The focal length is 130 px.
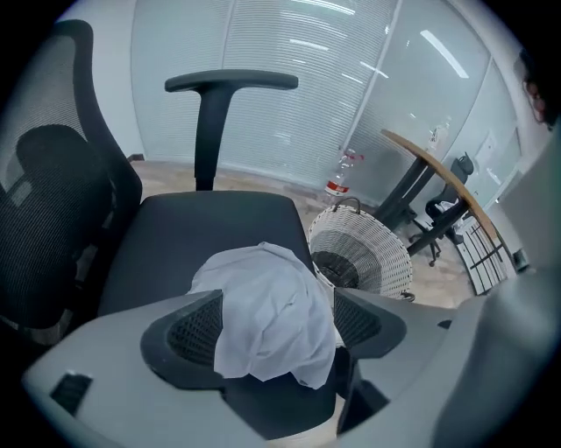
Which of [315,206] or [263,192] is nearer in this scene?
[263,192]

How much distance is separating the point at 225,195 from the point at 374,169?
1.368 m

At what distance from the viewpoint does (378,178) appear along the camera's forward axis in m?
1.136

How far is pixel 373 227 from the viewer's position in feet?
1.648

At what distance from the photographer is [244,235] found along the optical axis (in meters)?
0.269

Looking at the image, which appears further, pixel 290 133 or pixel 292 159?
pixel 292 159

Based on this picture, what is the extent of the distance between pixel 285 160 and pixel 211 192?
101.2 centimetres

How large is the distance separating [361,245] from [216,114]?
718 millimetres

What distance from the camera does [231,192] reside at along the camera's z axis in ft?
1.062

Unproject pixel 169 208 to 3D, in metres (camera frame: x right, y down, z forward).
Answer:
(-0.276, -0.041, 0.267)

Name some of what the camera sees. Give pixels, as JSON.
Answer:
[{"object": "cloth", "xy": [273, 306]}]

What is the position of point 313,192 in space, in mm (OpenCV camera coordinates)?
(313, -332, 1277)

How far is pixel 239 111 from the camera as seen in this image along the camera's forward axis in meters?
0.847

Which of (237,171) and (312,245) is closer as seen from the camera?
(312,245)

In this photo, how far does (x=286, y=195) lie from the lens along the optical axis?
1.143m

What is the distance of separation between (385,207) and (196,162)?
105.4cm

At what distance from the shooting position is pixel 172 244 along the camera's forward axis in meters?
0.224

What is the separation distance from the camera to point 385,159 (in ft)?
3.214
